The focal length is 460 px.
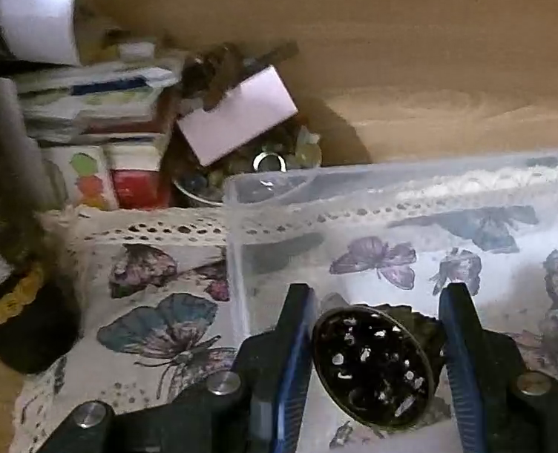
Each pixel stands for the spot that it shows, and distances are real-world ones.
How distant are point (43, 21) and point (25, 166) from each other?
7.8 centimetres

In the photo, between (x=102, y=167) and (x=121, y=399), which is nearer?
(x=121, y=399)

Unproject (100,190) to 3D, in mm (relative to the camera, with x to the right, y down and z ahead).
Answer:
(-108, -19, 259)

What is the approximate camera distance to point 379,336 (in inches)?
4.24

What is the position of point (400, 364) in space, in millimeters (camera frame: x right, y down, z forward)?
(28, 34, 104)

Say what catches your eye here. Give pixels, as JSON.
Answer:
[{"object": "clear plastic box", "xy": [455, 179]}]

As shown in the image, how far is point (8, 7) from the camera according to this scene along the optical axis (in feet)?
0.573

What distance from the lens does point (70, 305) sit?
26.8 cm

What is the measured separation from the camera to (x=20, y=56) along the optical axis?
20.5 centimetres

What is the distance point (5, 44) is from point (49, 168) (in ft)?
0.247

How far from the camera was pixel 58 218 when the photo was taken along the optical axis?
0.822ft

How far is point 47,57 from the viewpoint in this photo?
21.1 centimetres

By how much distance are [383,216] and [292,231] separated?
0.070m

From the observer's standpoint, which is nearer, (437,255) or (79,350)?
(79,350)

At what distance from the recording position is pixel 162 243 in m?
0.283

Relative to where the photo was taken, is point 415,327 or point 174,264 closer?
point 415,327

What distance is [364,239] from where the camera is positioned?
0.312 meters

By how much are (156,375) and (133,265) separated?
0.250 feet
